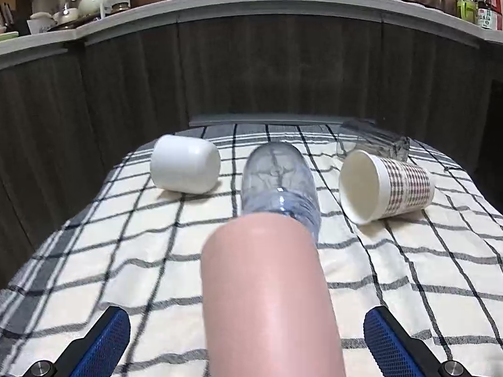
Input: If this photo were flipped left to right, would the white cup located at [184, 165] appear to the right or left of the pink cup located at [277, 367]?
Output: Right.
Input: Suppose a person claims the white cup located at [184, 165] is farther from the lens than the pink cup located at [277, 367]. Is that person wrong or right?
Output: Right.
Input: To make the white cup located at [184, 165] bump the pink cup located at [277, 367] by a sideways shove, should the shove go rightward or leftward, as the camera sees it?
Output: Rightward.
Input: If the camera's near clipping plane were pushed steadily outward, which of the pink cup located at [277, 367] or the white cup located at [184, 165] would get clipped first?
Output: The pink cup.
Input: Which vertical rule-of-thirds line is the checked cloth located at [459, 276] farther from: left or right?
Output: Left.
